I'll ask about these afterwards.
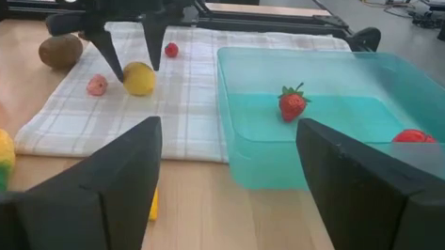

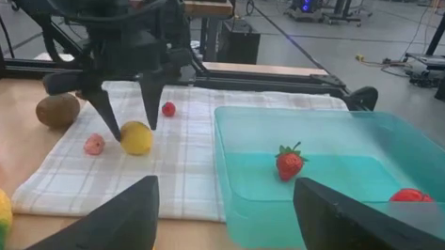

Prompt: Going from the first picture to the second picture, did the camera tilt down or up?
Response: Up

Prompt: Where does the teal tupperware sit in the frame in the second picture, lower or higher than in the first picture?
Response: Lower

